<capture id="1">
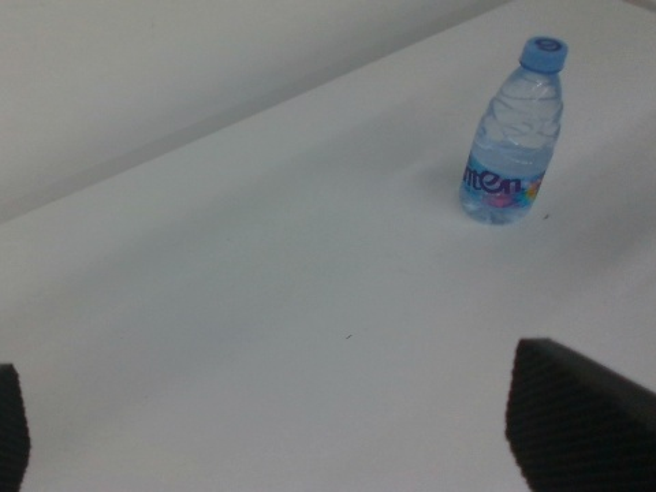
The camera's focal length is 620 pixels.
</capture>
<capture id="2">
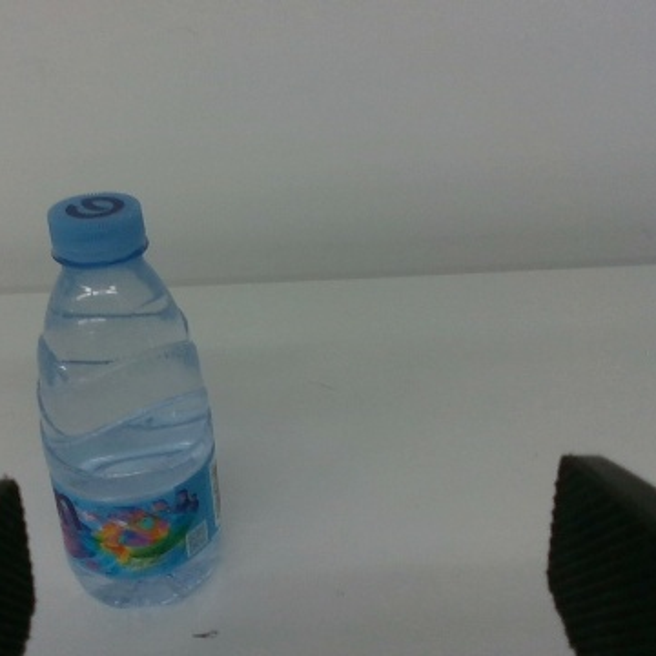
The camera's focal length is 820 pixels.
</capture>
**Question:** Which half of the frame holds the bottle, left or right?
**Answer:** Left.

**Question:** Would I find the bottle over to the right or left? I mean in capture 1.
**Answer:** Right.

